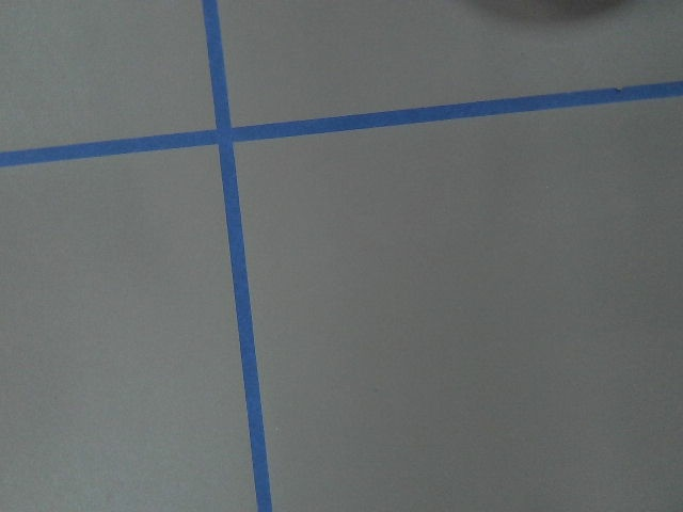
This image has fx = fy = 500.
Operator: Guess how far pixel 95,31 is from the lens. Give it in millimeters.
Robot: About 335 millimeters from the camera.
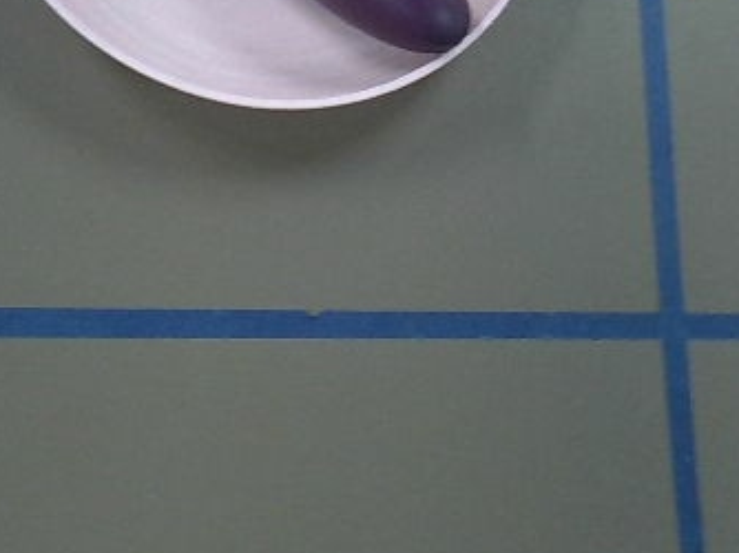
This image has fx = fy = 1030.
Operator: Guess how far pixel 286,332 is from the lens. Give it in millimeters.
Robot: About 359 millimeters from the camera.
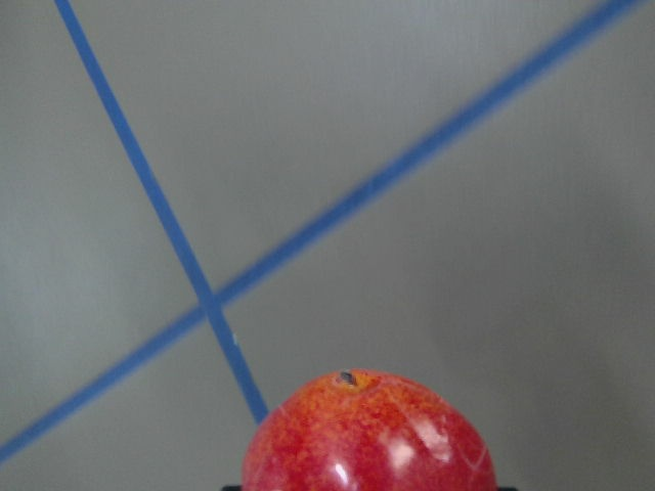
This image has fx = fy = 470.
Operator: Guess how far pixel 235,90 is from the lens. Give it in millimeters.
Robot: About 259 millimeters from the camera.
